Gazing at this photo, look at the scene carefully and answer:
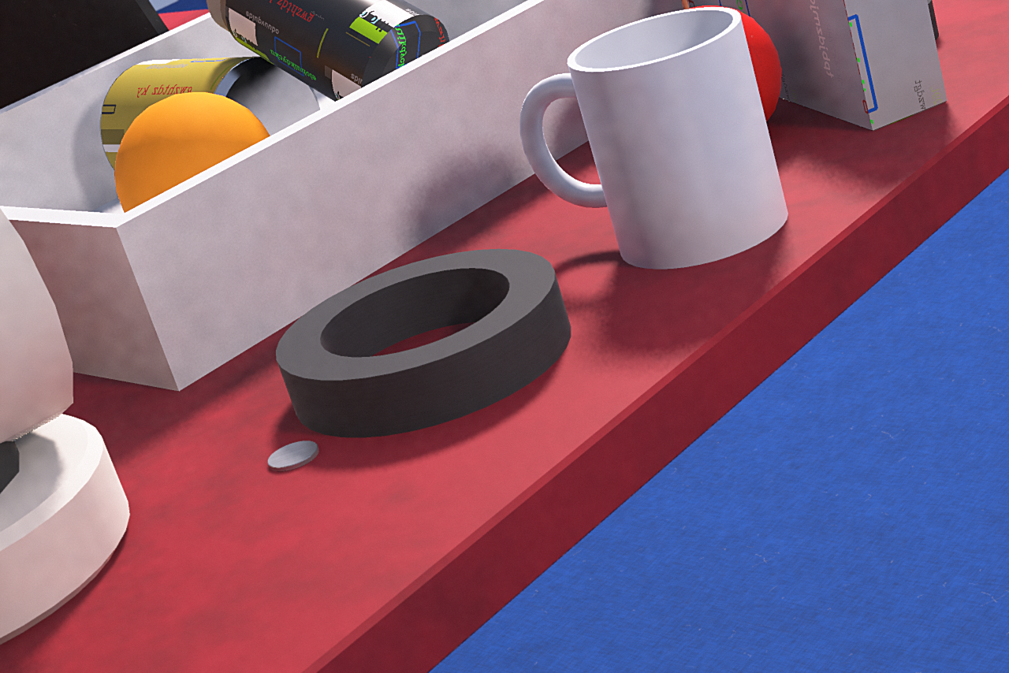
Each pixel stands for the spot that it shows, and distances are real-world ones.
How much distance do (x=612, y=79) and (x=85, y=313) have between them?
9.95 inches

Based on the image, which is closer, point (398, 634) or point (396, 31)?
point (398, 634)

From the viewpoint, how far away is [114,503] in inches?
26.03

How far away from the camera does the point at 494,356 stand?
68.1cm

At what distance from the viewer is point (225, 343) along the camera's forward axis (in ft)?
2.631

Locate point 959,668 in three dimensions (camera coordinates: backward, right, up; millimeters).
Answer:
(-1735, 418, -305)

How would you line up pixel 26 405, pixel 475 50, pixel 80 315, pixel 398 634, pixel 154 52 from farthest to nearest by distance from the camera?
pixel 154 52, pixel 475 50, pixel 80 315, pixel 26 405, pixel 398 634

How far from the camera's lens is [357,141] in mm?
843

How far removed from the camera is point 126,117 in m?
1.015

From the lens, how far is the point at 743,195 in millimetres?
746

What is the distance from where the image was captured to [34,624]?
627 millimetres

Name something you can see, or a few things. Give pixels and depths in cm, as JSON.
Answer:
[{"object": "mug", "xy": [668, 139], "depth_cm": 73.2}]

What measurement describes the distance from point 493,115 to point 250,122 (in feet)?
0.386

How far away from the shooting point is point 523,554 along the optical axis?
0.614m

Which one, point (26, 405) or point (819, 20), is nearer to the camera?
point (26, 405)

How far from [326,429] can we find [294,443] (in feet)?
0.042

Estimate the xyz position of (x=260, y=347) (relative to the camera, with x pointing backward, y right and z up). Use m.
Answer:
(-0.807, -0.104, -0.005)

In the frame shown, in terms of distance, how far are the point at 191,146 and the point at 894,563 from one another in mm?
1217
